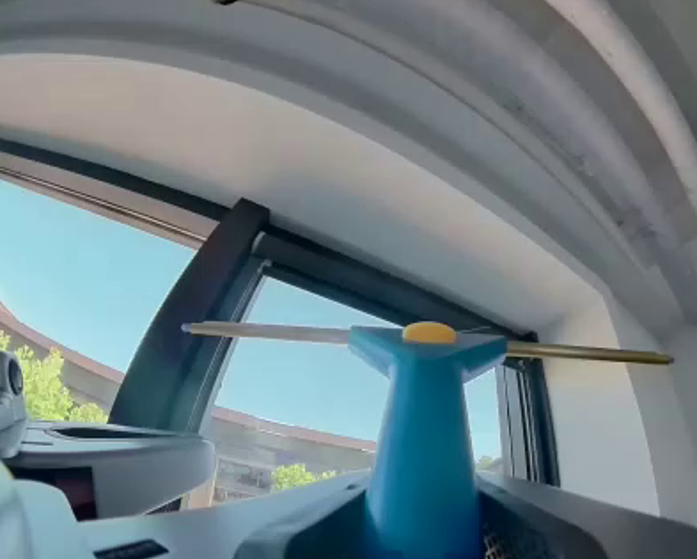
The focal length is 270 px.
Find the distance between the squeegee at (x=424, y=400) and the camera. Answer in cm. 7.8
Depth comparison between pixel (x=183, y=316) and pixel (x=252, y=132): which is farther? pixel (x=252, y=132)
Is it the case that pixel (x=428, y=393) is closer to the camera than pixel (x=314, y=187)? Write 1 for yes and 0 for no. 1
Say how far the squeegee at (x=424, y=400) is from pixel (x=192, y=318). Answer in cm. 44.6
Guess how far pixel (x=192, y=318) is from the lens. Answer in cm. 42.7
